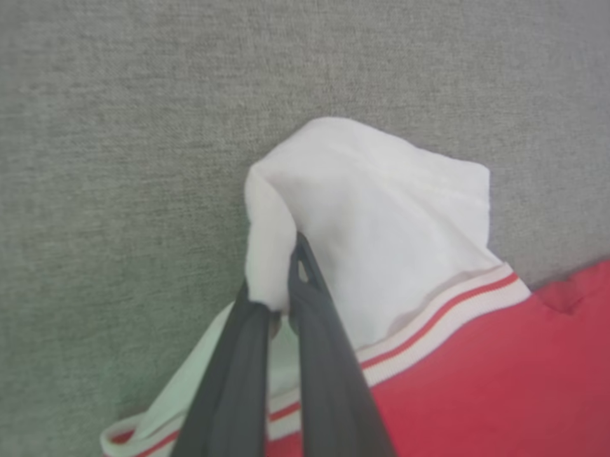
[request] For this image, determine the depth of the point at [523, 233].
[reply] ~154 millimetres
[request] Tell me the distance from the camera to the point at [363, 68].
[reply] ~127 millimetres
[request] closer one? the point at [197, 106] / the point at [576, 212]
[reply] The point at [197, 106]
[request] From the point at [81, 113], how far is the point at [197, 106]?
[reply] ~37 millimetres
[request] Length of the straight line joining the point at [363, 68] and the point at [576, 212]?
[reply] ~142 millimetres
[request] For this image, is the point at [81, 113] less than 200 millimetres away from the camera? (yes/no)
[reply] Yes
[request] What's the camera's distance to the point at [58, 88]?
[reply] ~95 millimetres
[request] Straight-line distance, the point at [523, 233] to the point at [58, 88]?
[reply] ~203 millimetres
